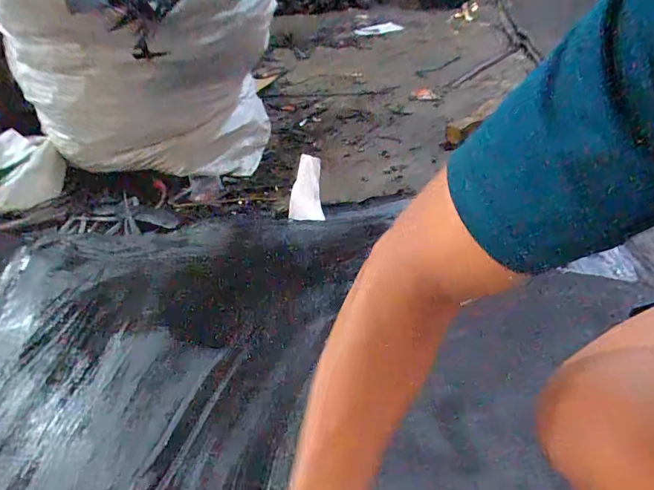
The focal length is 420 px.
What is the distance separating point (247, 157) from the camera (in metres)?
1.055

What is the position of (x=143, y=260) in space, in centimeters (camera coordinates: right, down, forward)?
(-33.9, 2.8, 75.5)

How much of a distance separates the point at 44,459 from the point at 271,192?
0.647 m

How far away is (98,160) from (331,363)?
0.922 m

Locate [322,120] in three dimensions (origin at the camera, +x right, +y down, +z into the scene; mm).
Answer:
(-18, -374, 1281)

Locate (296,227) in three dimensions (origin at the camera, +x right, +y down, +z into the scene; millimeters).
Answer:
(-62, -34, 822)

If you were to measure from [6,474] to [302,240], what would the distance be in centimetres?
54.9

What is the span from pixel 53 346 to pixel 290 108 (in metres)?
0.967

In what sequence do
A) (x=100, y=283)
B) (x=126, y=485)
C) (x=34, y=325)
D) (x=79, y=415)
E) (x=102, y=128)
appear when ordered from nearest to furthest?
1. (x=126, y=485)
2. (x=79, y=415)
3. (x=34, y=325)
4. (x=100, y=283)
5. (x=102, y=128)

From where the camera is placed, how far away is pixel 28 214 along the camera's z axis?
0.878 meters

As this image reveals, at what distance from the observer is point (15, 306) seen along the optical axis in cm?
68.2

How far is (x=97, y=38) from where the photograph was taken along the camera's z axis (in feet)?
2.303

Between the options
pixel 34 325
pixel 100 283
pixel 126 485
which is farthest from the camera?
pixel 100 283

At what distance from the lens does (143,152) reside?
934 mm

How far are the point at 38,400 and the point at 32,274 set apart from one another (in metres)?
0.291

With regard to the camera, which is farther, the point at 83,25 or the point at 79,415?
the point at 83,25

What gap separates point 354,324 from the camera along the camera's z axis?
307 millimetres

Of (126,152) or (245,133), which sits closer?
(126,152)

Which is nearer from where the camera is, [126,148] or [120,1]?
[120,1]

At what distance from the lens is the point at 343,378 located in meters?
0.304

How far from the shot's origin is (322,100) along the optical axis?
1347 millimetres

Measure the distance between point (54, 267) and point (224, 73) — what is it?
601 mm

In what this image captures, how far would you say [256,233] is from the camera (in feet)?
2.615
